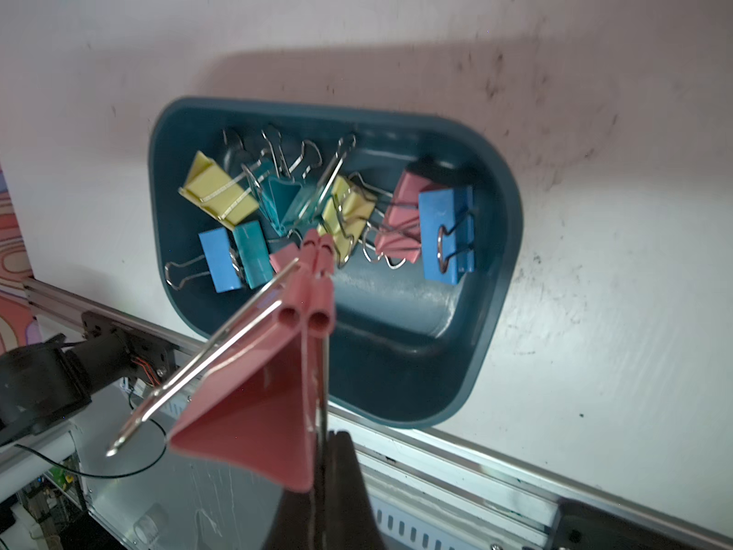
[INFO] camera range to point (433, 344): 23.5 cm
[INFO] camera depth of point (635, 316): 19.4 cm
[INFO] depth of point (504, 295): 15.3 cm
[INFO] less depth (point (174, 280) vs point (689, 294)): point (689, 294)
[INFO] nearer of point (23, 477) and point (291, 171): point (291, 171)
